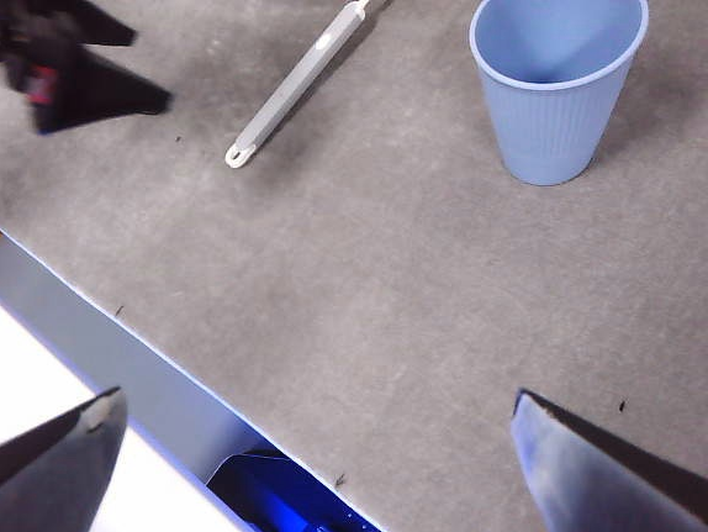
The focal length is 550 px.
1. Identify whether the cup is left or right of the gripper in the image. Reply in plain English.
To grasp the cup, the jaws have to slide right.
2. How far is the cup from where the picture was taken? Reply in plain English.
From the viewpoint of this photo, the cup is 32.4 cm away.
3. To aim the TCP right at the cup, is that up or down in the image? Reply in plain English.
In the gripper's camera frame, the direction toward the cup is up.
